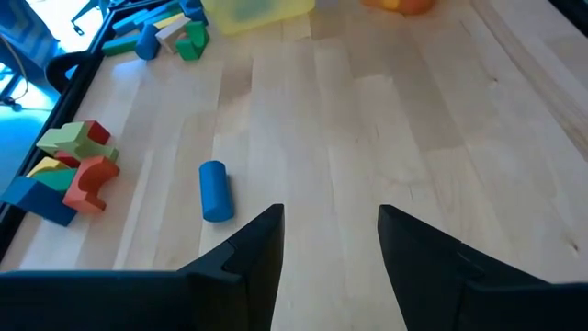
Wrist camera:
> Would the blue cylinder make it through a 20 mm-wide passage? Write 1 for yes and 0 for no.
0
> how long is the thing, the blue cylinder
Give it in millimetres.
65
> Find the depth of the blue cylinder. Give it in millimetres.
299
